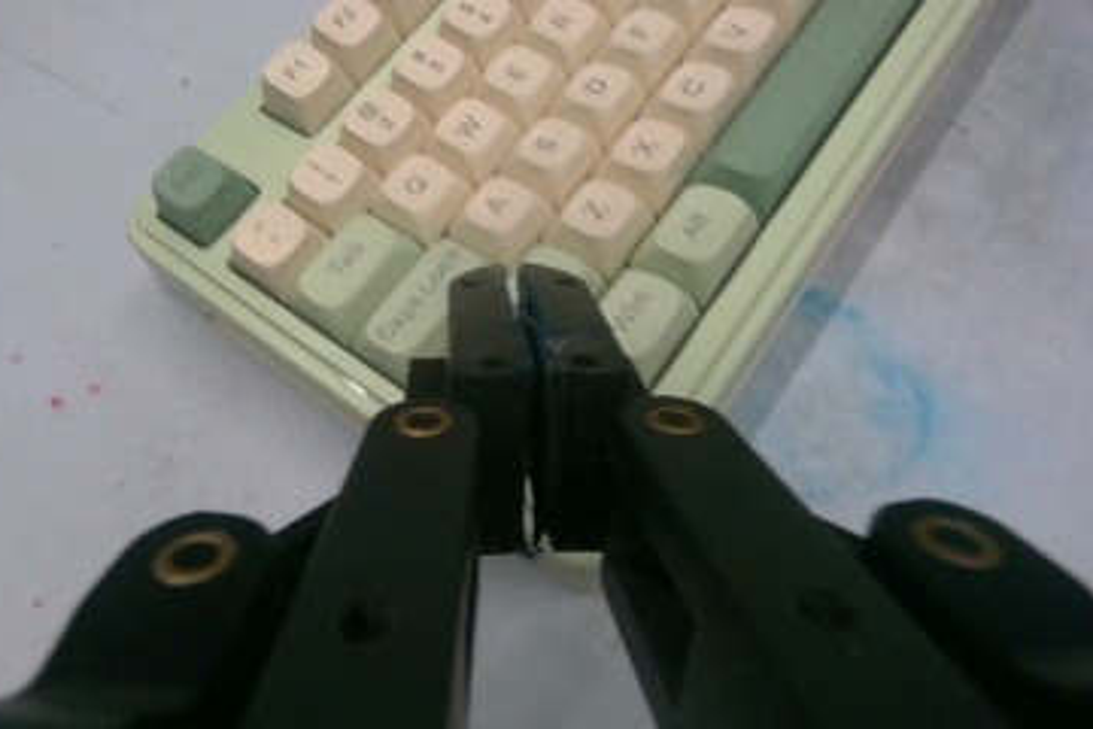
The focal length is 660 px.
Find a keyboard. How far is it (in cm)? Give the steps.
Location: (502, 138)
Opposite edges: (135, 211), (851, 211)
Size in the image = 851 - 135 = 716 px
Actual size ≈ 16.6 cm
Distance from the camera = focal length × actual size / size in the image = 660 × 16.6 / 716 = 15.3 cm
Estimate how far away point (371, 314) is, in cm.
14.0
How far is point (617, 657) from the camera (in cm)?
12.7
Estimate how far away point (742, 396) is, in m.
0.14
